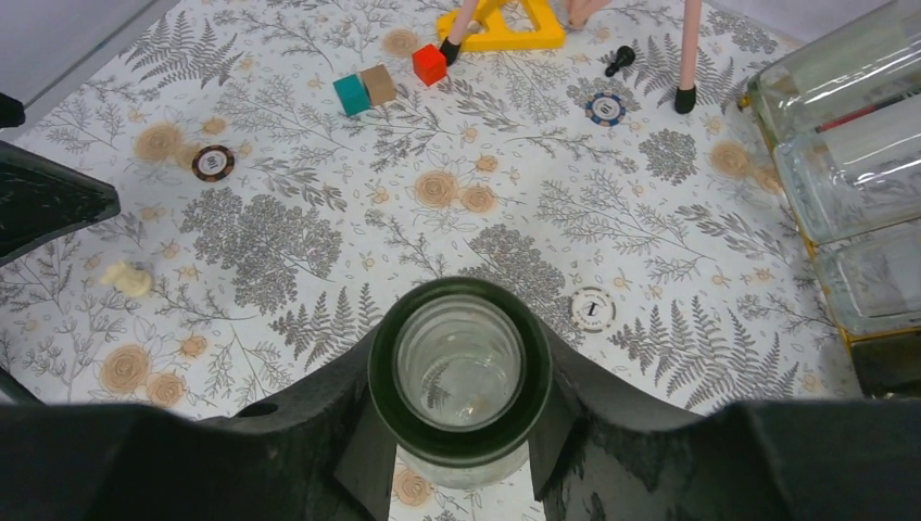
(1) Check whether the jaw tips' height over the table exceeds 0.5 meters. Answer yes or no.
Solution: no
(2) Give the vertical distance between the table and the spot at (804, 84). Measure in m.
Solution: 0.072 meters
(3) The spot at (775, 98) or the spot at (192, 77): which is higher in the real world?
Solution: the spot at (775, 98)
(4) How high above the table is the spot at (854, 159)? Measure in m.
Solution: 0.075 meters
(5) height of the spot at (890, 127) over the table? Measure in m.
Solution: 0.091 meters
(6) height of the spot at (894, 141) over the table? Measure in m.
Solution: 0.086 meters
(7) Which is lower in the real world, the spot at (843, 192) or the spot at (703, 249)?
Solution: the spot at (703, 249)
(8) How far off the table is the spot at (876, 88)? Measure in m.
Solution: 0.083 meters
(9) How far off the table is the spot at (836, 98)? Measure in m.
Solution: 0.076 meters
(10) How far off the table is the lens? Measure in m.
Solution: 0.390 meters
